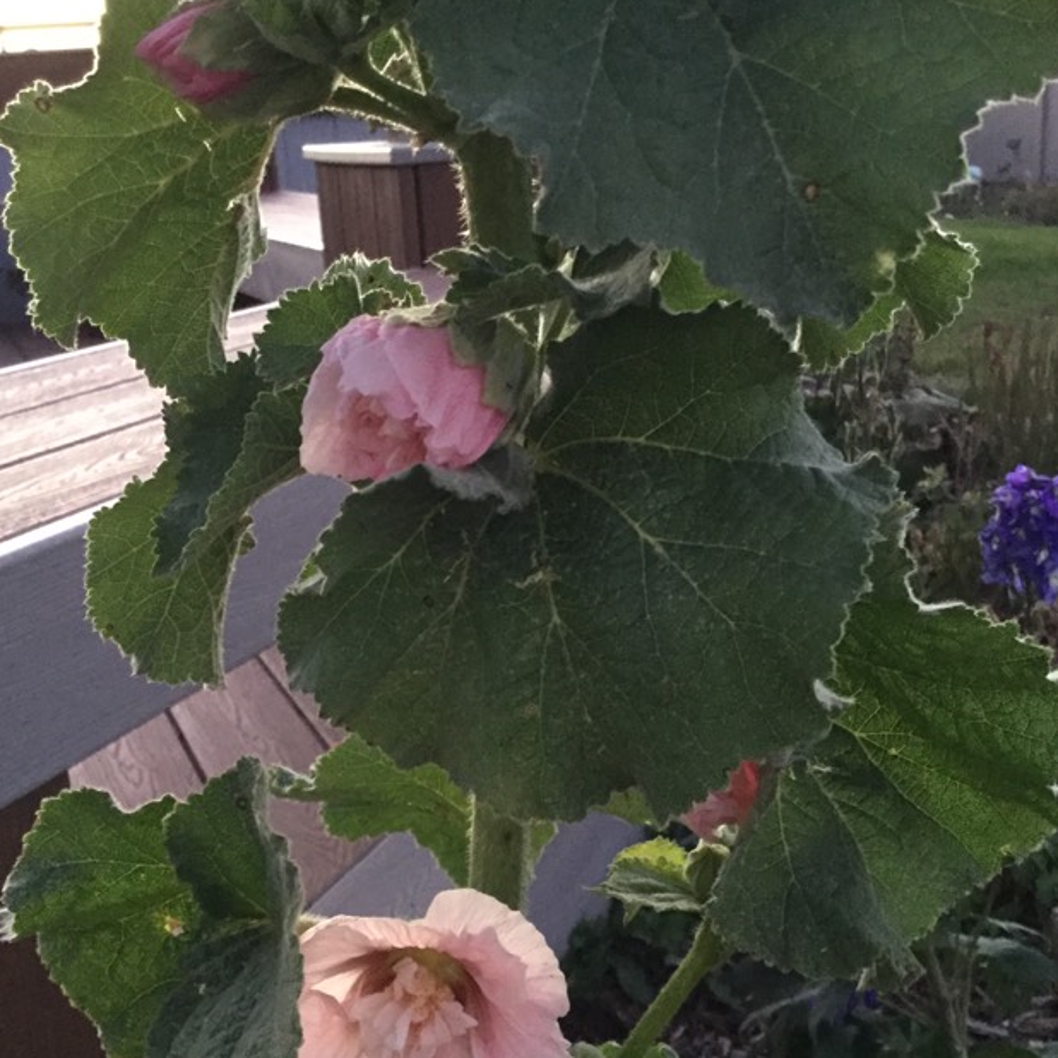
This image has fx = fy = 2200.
Which has the larger depth value, the plant stem at 663,1012 or the pink hollyhock flower at 432,1026? Answer in a sentence.

The more distant is the plant stem.

Pick the farther one: pixel 124,606 or the flower bud at 259,41. Answer in a sentence.

Pixel 124,606 is further.

Compute the depth of the green leaf at 603,581 in camera coordinates. In centimeters, please. Answer in a sentence.

The green leaf at 603,581 sits about 57.2 cm away.

Quick check: how far is the plant stem at 663,1012 from the flower bud at 259,41, in centimeters? Tell me briefly.

38.4 cm or so.

Distance between pixel 117,262 and the green leaf at 603,581 please
In centimeters, please. Answer in a sentence.

I get 20.4 cm.

